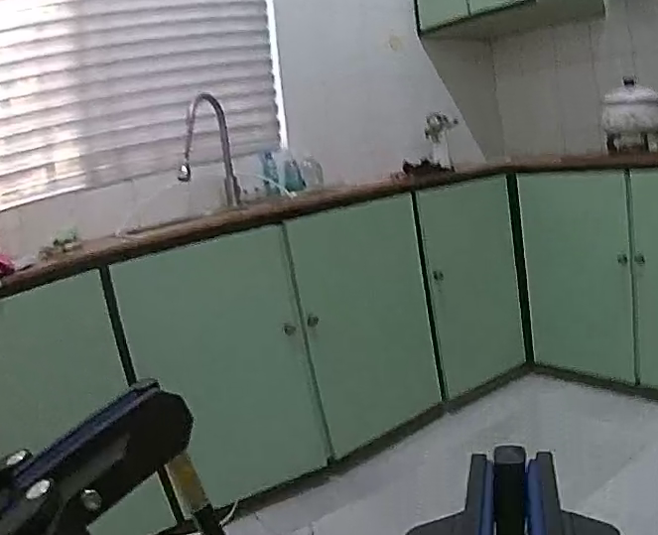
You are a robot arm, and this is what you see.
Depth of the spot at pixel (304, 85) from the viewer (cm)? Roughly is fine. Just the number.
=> 223
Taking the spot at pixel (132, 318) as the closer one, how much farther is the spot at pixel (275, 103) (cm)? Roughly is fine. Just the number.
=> 74
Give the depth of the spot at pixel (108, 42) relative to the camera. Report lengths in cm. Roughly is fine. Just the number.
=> 186
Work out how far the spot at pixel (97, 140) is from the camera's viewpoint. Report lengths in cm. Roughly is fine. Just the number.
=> 187
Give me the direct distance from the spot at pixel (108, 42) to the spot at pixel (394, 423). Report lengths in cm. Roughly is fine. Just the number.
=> 156
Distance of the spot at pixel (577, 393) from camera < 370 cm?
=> yes
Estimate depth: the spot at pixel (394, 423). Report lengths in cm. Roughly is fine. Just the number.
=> 184
